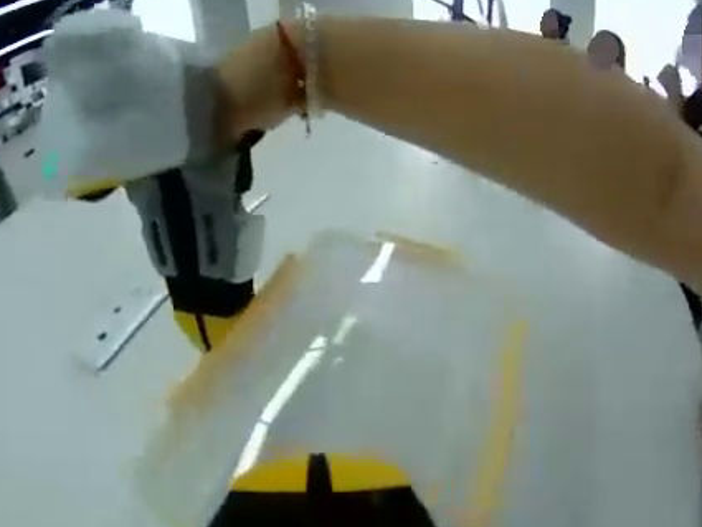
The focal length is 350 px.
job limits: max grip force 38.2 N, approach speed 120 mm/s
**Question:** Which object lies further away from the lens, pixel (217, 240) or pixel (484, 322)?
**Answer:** pixel (484, 322)

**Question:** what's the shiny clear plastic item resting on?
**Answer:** It's lying on the white table.

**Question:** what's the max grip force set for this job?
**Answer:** 38.2 N

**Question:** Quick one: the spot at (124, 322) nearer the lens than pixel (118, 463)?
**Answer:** no

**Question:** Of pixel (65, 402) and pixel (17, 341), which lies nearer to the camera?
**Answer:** pixel (65, 402)

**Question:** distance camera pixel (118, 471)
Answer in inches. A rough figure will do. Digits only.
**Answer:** 7

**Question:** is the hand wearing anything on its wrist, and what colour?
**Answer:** Yes, a thin red band and a clear or whitish one.

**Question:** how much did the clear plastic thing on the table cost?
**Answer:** Can't tell its price from a photo.

